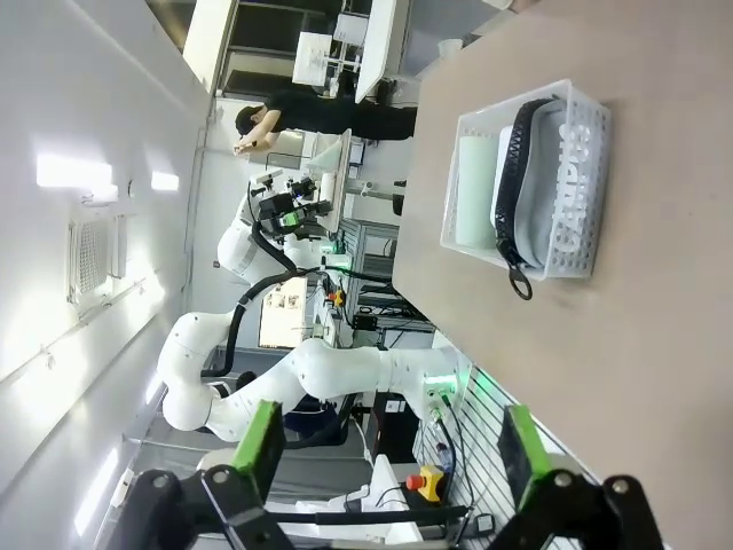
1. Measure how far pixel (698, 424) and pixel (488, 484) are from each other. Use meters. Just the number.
0.622
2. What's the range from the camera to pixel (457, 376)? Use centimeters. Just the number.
96.8
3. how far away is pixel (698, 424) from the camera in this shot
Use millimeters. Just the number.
250
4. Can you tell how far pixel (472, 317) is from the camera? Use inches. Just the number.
26.8
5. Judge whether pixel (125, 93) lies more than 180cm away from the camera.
yes
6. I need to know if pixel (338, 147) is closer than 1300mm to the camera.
no
